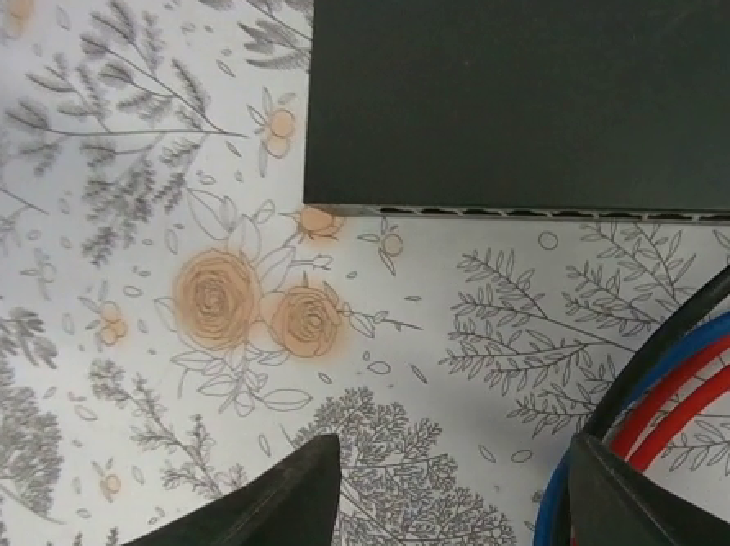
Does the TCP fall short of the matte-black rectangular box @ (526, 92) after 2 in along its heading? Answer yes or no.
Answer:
yes
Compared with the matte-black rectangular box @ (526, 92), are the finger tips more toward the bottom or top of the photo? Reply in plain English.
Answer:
The finger tips are nearer the bottom of the photo than the matte-black rectangular box @ (526, 92).
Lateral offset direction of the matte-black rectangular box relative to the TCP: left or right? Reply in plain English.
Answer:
From what I can see, right.
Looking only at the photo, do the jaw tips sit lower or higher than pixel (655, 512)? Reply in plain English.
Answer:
In the photo, the jaw tips appear higher than pixel (655, 512).
